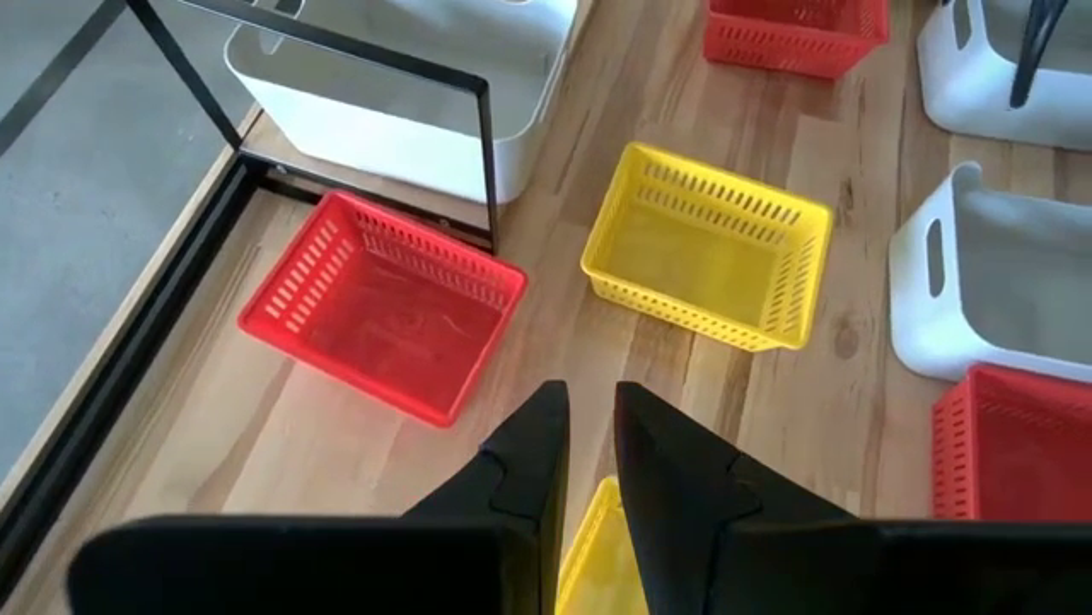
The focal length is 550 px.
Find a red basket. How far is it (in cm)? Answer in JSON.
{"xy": [384, 301], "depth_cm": 40.7}
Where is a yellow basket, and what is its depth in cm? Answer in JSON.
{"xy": [707, 241], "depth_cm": 43.5}
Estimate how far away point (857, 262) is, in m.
0.435
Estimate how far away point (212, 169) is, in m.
0.434
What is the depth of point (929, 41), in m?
0.497
